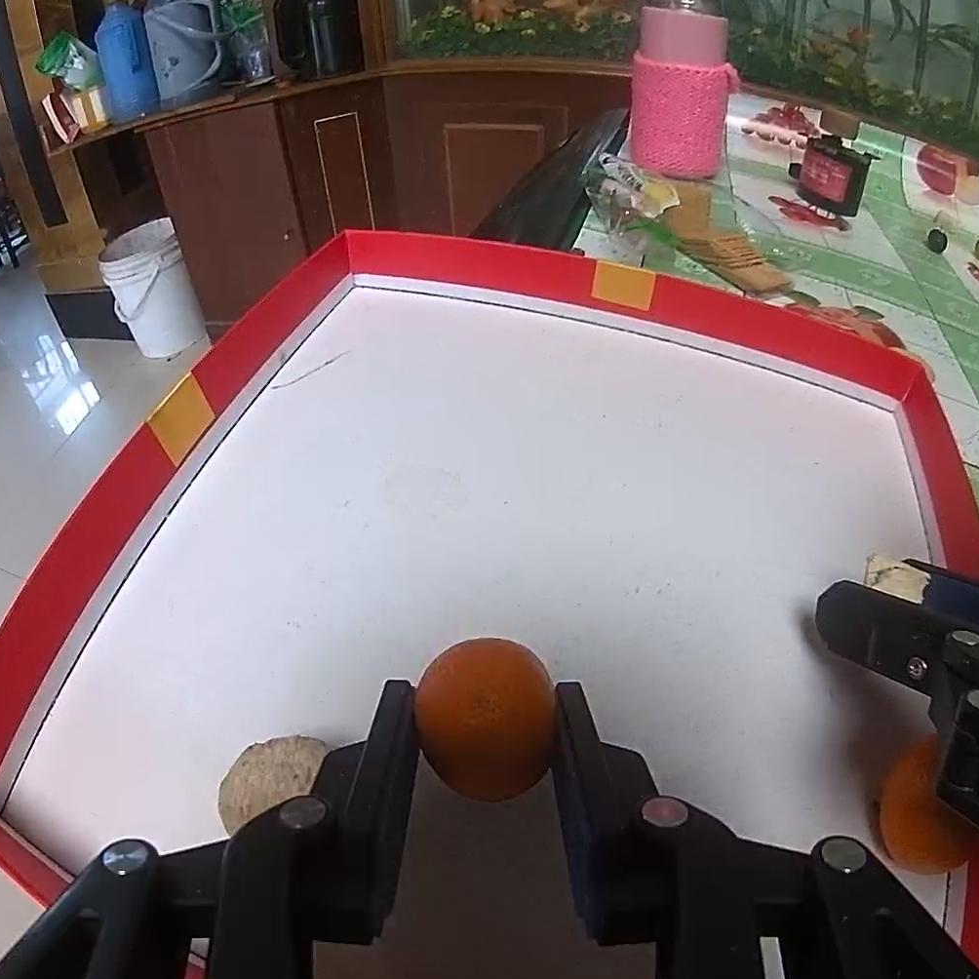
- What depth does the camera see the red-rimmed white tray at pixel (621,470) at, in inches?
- 7.3 inches
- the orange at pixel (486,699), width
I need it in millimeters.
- 25 millimeters
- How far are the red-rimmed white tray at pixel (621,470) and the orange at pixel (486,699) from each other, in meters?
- 0.107 meters
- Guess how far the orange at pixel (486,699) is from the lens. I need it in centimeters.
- 10.0 centimeters
